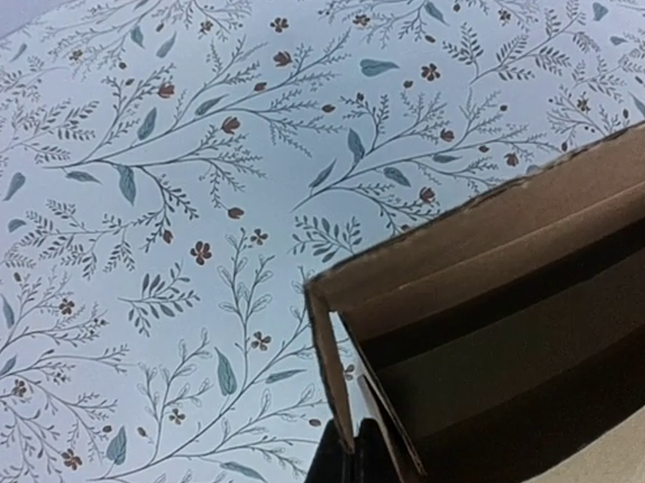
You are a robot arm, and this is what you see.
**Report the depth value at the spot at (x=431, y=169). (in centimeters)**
32.9 centimeters.

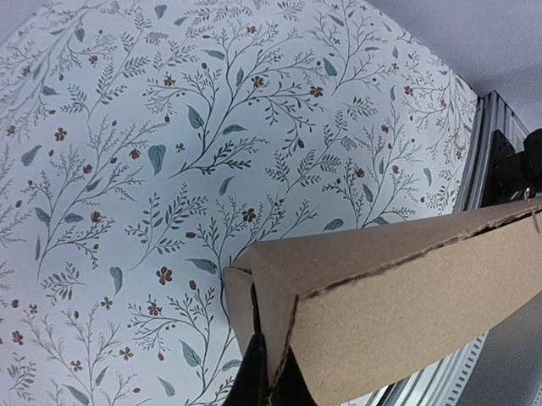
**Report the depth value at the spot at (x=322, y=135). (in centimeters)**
33.3 centimeters.

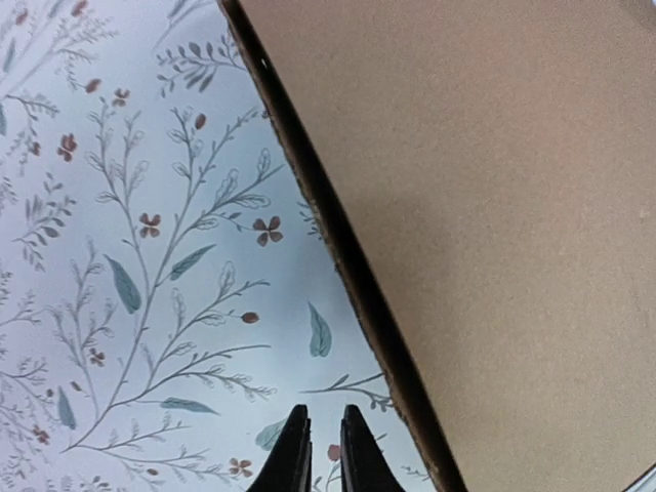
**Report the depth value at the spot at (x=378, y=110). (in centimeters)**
15.3 centimeters.

